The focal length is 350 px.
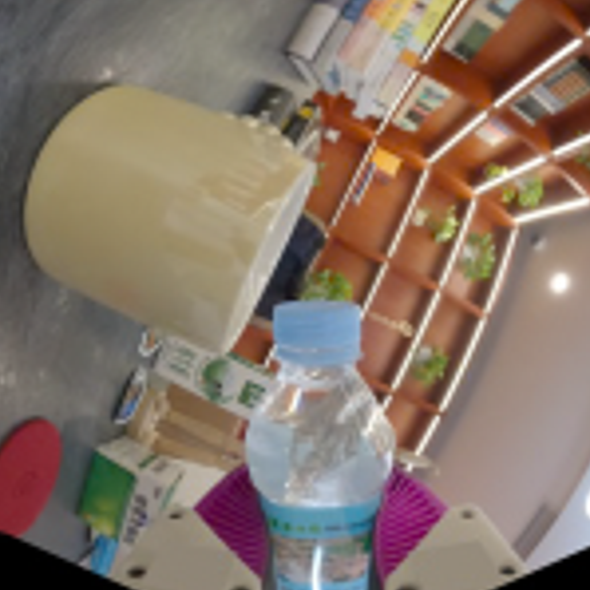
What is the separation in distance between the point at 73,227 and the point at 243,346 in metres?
2.267

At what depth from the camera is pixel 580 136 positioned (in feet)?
3.660

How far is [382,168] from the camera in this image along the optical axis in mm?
2316

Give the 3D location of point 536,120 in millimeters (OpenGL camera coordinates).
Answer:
(1341, 1032, -1403)

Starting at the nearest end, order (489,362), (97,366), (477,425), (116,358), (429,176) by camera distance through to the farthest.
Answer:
(97,366) → (116,358) → (477,425) → (489,362) → (429,176)

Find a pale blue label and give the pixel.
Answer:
[318, 556]

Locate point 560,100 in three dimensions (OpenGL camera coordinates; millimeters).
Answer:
(1249, 983, -1065)

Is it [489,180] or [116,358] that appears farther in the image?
[489,180]

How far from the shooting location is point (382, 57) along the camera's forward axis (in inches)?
11.33

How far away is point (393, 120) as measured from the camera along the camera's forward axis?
217.2 centimetres

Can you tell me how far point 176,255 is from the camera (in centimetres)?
8.9

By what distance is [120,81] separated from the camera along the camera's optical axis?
103 millimetres

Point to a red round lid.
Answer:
(25, 477)

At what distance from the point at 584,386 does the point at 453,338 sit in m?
1.221

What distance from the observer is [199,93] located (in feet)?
0.559

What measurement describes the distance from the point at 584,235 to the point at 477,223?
37.03 inches

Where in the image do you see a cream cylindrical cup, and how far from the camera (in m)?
(160, 207), 0.087 m

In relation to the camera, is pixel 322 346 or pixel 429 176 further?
pixel 429 176

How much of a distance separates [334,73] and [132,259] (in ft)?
1.087

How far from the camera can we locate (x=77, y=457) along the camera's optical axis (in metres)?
0.206
